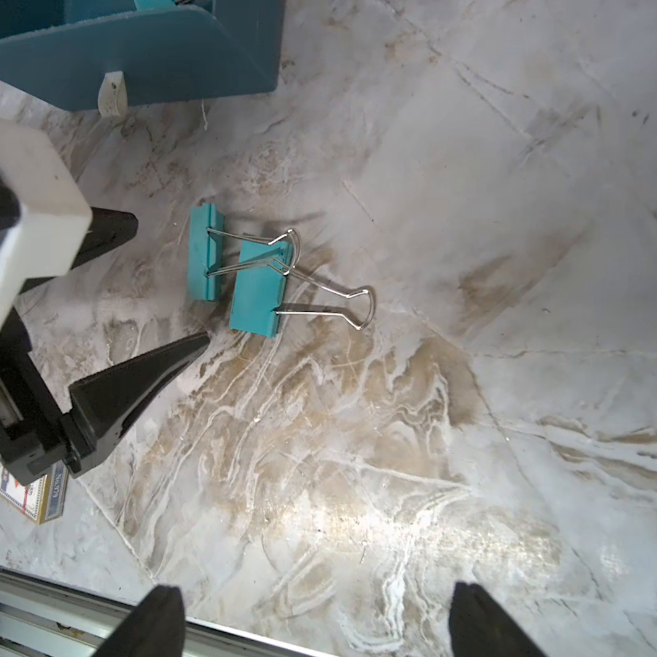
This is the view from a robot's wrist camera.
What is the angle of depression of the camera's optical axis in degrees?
approx. 68°

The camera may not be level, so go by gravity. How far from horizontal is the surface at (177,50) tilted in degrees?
approx. 88°

